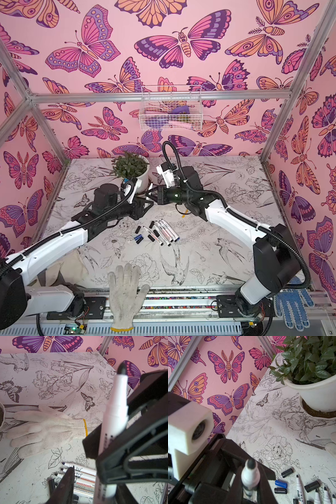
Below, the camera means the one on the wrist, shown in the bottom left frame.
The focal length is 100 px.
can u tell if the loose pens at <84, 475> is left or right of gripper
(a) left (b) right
a
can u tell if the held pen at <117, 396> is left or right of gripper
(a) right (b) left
a
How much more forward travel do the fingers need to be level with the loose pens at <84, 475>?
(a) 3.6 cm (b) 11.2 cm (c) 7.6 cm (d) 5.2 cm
b
